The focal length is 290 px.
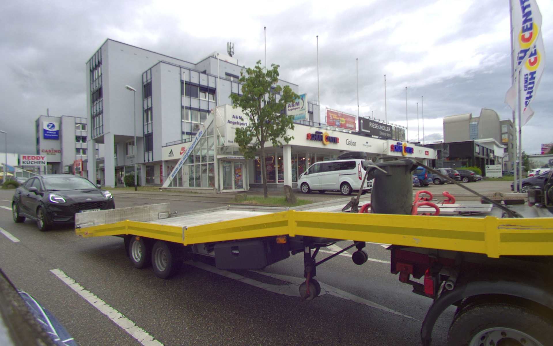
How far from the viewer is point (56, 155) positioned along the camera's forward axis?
70973 mm

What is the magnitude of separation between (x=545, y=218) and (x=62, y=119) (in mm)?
86994

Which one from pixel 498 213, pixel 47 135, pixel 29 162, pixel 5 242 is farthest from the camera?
pixel 47 135

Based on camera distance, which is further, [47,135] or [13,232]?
[47,135]

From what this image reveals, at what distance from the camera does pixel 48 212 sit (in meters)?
7.46

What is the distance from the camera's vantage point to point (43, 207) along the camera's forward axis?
752 cm

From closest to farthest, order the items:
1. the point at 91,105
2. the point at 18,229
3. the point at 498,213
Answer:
the point at 498,213 < the point at 18,229 < the point at 91,105

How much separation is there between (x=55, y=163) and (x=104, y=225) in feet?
267

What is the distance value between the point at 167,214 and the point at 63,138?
79.2 meters

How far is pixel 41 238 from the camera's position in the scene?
6.87m

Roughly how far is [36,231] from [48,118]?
80241 millimetres

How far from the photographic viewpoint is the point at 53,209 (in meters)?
7.52

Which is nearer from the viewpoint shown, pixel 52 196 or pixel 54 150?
pixel 52 196

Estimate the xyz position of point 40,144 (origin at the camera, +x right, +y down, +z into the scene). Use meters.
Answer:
(-56.64, -6.44, 70.14)

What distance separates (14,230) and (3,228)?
2.58ft

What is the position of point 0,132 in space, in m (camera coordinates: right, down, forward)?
(-43.27, -6.16, 45.81)

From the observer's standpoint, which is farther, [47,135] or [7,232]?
[47,135]

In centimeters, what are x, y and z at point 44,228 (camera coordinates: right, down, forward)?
(-603, 146, 760)

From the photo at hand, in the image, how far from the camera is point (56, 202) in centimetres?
767

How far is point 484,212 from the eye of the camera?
232cm

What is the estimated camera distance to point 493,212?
221 cm

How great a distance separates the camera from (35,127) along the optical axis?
248 feet

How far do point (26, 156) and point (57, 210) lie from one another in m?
57.8
